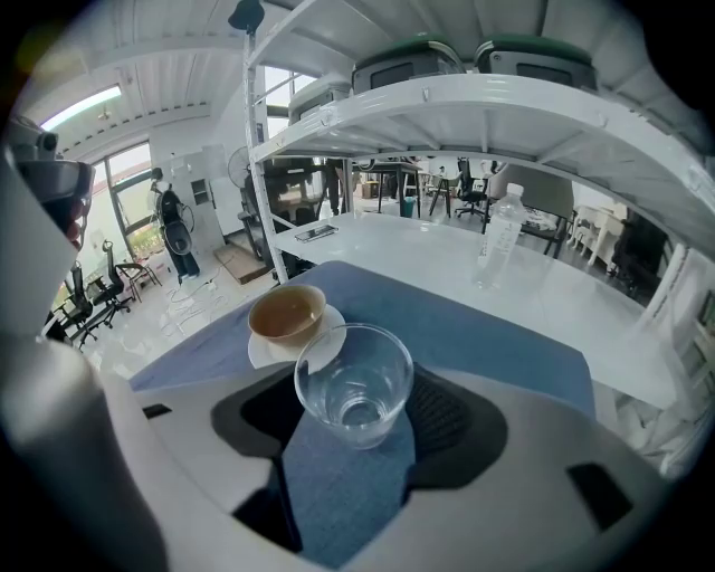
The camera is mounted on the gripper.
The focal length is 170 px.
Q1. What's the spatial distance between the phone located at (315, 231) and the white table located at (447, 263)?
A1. approx. 502mm

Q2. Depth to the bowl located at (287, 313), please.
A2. approx. 277mm

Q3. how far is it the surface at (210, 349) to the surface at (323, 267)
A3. approx. 309mm

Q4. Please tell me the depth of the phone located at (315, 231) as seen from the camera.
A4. approx. 660mm

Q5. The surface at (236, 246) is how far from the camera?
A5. approx. 2486mm

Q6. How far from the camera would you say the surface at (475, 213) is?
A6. approx. 2701mm

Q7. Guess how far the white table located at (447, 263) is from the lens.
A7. approx. 436mm

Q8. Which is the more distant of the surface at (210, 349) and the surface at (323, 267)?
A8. the surface at (323, 267)

